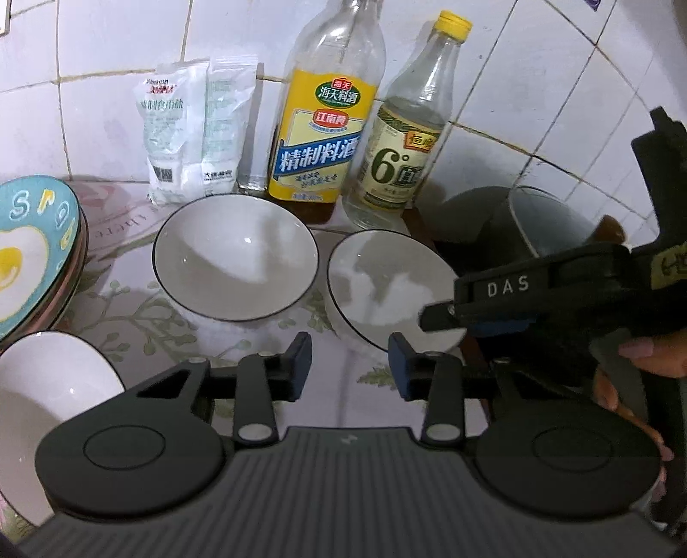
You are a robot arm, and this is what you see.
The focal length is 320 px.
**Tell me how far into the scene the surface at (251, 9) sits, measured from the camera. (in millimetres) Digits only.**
205

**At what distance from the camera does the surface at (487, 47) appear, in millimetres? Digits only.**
261

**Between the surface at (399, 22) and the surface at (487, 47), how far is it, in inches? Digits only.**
4.2

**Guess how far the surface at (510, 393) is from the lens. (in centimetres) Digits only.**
7.1

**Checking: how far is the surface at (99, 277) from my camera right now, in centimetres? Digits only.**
21.8

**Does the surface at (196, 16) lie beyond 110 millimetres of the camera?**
yes

